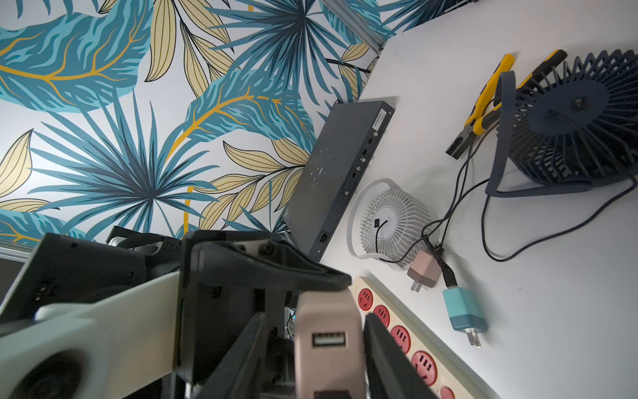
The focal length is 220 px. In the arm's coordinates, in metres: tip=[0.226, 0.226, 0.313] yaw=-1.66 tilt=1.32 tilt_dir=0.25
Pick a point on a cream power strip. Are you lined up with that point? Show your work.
Cream power strip: pixel (442, 376)
Spot straight below the gripper: (542, 368)
Offset right in the image ≈ -0.099 m
Offset up in the image ≈ -0.005 m
Image right, in the arm's axes = (cos(yaw), sin(yaw)) = (cos(-1.66), sin(-1.66)) = (-0.089, -0.996)
Image up, in the arm's axes = (-sin(yaw), cos(yaw)) = (0.996, -0.089)
Move = offset right * image right + offset up * image up = -0.099 * (-0.089, -0.996) + (-0.005) * (0.996, -0.089) = (0.004, 0.099) m
New position = tip + move = (0.226, 0.226) + (0.004, 0.099) = (0.230, 0.325) m
Distance to move = sqrt(0.004^2 + 0.099^2) = 0.099 m
Lined up (within 0.02 m)? 0.099 >= 0.02, so no
